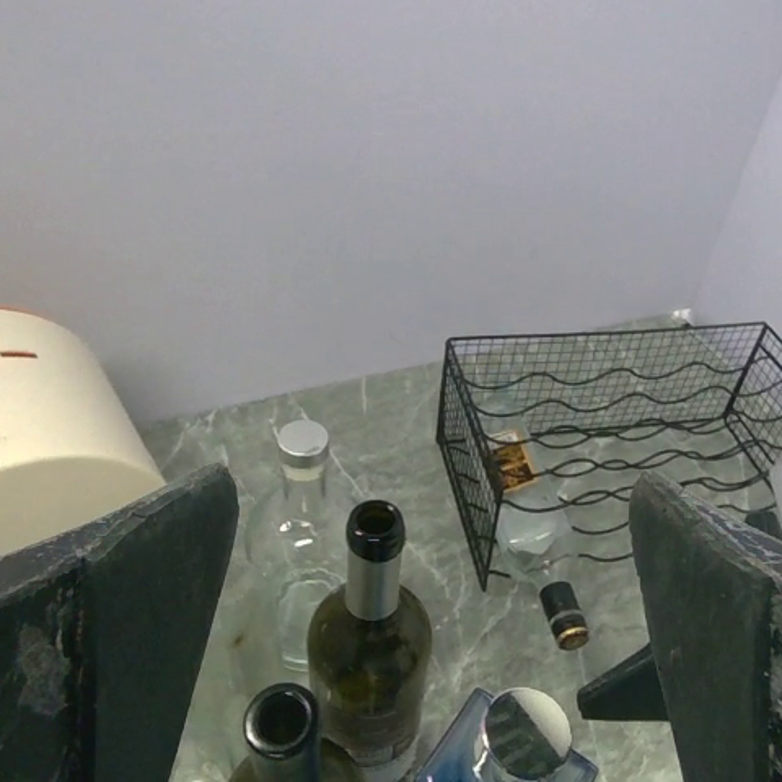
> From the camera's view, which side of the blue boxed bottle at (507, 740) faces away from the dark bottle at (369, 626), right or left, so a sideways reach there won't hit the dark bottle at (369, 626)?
Right
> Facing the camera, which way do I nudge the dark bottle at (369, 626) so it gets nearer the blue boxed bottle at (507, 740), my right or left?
Left
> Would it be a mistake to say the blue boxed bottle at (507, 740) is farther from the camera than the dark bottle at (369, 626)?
Yes
